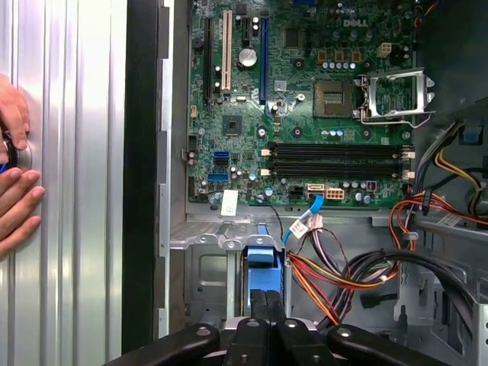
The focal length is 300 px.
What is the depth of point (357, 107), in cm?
32.8
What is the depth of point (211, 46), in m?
0.328
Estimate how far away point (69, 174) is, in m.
0.357
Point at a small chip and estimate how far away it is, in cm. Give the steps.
Location: (292, 33)
Opposite edges: (291, 28), (291, 47)
Size in pixels = 47 − 28 = 19 px
True size ≈ 2.1 cm
Depth = focal length × true size / size in pixels = 300 × 2.1 / 19 = 33.2 cm
